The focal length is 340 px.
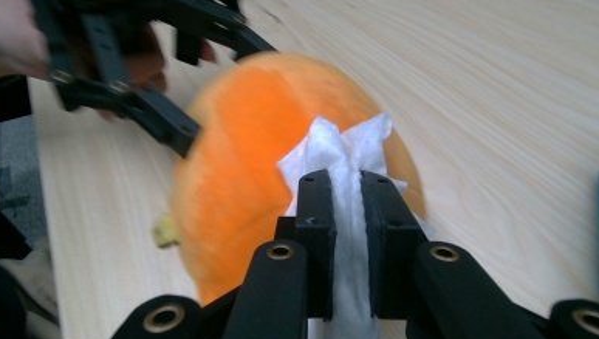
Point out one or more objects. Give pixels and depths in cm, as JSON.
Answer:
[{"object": "white wipe", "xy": [345, 180], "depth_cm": 9.4}, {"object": "plush toy", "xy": [245, 143], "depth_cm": 14.2}]

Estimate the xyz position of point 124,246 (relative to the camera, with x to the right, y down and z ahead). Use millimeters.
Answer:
(-114, 50, 221)

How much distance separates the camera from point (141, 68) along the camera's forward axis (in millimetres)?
213

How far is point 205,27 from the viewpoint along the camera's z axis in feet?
0.651

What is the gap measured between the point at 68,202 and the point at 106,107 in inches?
5.20

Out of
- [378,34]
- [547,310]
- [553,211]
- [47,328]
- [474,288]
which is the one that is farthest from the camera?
[378,34]

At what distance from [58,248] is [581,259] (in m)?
0.319

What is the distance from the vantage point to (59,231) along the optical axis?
23.5 cm

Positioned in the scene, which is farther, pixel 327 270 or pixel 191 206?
pixel 191 206

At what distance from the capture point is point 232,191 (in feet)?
0.436

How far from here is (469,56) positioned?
0.987 feet

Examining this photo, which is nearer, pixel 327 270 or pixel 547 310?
pixel 327 270

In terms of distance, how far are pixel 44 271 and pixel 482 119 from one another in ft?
1.330

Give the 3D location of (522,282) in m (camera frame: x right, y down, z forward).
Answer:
(0.119, 0.061, 0.175)

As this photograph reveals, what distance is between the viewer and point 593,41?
294mm

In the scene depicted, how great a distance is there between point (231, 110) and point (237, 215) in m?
0.056

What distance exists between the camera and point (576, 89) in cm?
26.0

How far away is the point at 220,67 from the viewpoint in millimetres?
339
